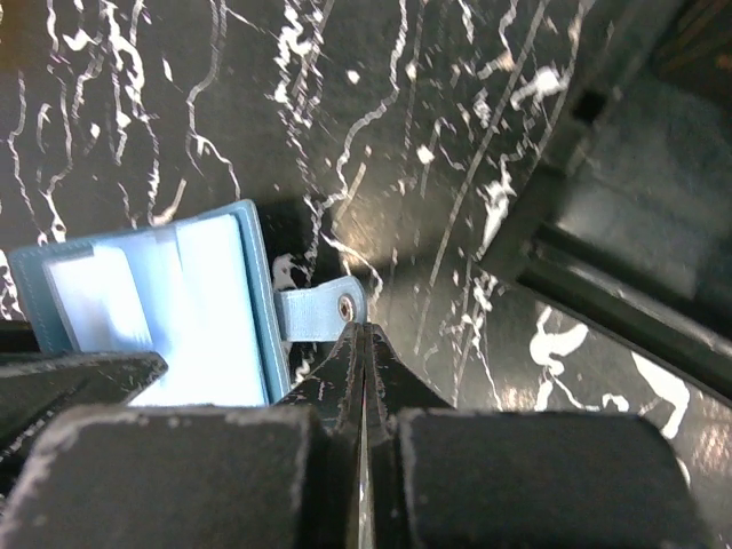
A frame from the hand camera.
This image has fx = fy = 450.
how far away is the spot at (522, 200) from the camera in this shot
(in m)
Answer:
Approximately 0.129 m.
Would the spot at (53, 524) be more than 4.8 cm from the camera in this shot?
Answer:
No.
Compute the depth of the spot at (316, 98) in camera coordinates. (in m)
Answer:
Approximately 0.209 m.
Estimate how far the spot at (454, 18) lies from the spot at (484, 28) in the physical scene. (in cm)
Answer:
Approximately 1.3 cm.
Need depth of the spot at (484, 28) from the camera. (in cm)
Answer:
Approximately 18.3 cm.
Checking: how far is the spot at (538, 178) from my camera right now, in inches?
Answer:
Approximately 4.7 in.
